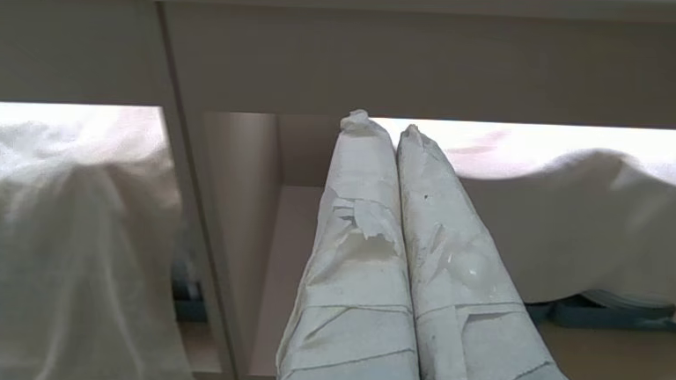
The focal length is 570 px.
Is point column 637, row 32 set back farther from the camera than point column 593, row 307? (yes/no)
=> No
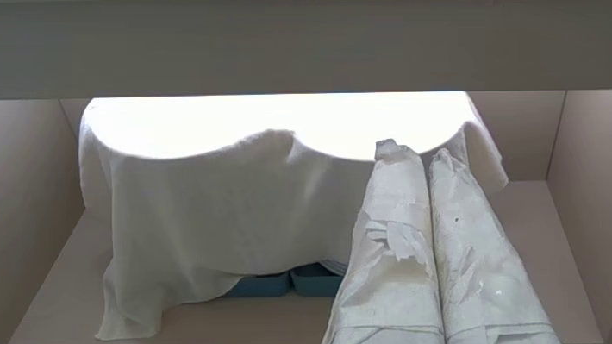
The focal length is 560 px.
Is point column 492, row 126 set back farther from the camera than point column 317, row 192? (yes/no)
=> Yes
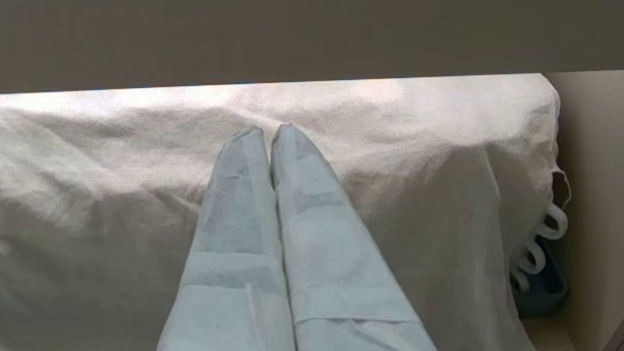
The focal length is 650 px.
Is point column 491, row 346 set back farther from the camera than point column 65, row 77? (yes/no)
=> Yes
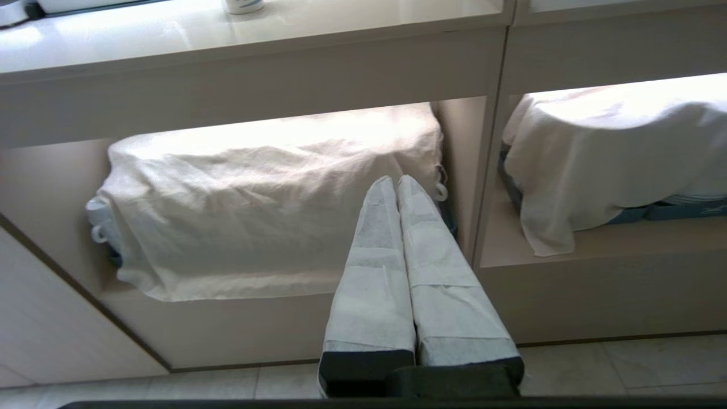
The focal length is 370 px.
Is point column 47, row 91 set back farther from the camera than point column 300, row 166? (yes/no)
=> No
